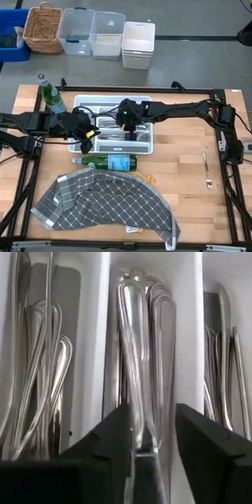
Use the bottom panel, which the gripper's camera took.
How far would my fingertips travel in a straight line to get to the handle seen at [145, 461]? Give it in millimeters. About 47 millimeters
